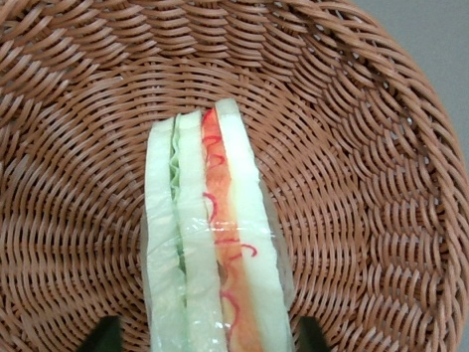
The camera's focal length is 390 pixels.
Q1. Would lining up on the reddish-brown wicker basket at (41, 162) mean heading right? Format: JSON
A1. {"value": false}

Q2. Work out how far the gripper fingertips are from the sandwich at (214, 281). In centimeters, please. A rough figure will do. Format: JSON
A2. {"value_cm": 4}

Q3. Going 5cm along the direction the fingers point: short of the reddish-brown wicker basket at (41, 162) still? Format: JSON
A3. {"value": true}

